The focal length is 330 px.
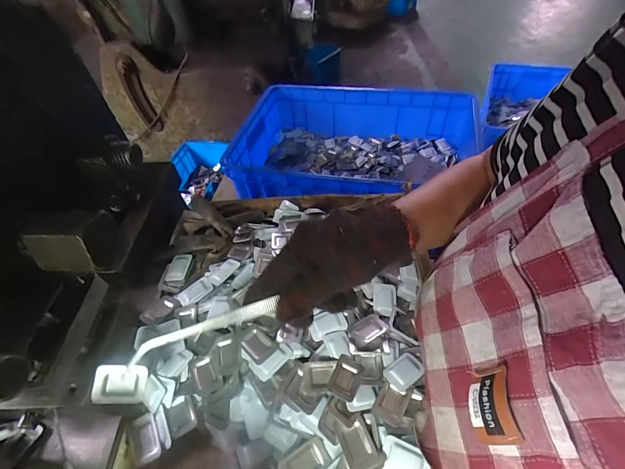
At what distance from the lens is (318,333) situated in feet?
1.142

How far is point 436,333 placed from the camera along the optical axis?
0.912ft

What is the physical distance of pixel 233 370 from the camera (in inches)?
12.89

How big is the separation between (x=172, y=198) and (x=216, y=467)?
35.8 centimetres

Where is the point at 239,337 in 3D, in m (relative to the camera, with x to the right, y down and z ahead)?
(-0.076, 0.107, 0.343)

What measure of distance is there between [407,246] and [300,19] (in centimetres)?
140.1

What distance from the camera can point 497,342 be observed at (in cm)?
22.3

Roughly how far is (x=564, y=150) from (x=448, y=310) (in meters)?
0.140

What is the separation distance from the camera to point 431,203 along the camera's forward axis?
350 millimetres

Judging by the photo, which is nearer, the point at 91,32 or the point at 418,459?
the point at 418,459

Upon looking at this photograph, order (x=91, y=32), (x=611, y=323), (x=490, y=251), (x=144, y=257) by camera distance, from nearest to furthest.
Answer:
(x=611, y=323), (x=490, y=251), (x=144, y=257), (x=91, y=32)

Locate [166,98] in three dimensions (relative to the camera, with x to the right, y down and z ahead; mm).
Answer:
(-635, -591, 1432)

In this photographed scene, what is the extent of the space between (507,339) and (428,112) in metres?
0.712

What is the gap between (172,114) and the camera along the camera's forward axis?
150.0cm

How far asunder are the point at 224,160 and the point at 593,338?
0.626 m

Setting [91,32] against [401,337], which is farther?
[91,32]

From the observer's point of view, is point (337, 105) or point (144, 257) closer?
point (144, 257)

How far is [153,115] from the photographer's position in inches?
58.92

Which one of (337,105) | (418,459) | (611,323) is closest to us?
(611,323)

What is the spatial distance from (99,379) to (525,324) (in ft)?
1.076

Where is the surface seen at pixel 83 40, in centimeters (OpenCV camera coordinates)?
(-88.5, -74.8, 127.7)

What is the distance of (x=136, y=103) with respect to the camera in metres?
1.438

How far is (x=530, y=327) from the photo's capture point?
204 mm
